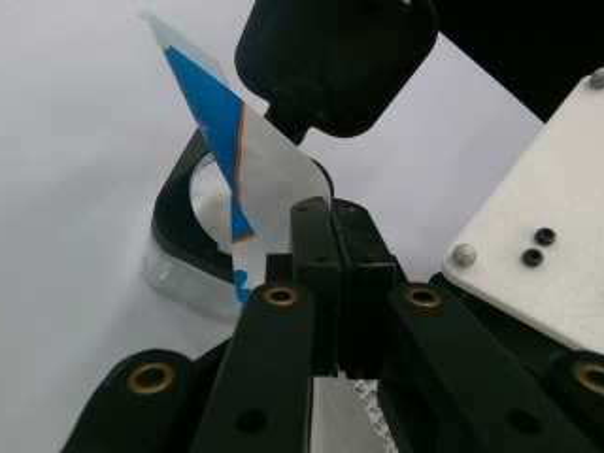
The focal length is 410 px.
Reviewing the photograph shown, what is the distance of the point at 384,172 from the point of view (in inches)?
13.38

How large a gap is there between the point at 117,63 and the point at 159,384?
0.283 m

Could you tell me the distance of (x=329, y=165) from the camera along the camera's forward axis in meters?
0.319

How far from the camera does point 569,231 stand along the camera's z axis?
0.104 m

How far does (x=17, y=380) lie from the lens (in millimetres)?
188

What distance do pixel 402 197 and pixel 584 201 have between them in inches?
9.05

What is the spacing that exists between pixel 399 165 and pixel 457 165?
0.069 metres

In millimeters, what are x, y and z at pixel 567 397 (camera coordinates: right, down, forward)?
(36, 23, 56)

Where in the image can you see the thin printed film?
(238, 178)

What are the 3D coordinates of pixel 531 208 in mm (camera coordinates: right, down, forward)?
(60, -5, 110)

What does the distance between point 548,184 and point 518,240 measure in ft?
0.066

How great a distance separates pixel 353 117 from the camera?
19.4 centimetres

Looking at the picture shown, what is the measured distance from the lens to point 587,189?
11.0cm

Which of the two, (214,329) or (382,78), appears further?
(214,329)

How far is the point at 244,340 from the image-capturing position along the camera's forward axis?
0.206 ft

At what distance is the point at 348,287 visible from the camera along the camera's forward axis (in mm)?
85

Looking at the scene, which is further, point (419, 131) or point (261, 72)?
point (419, 131)
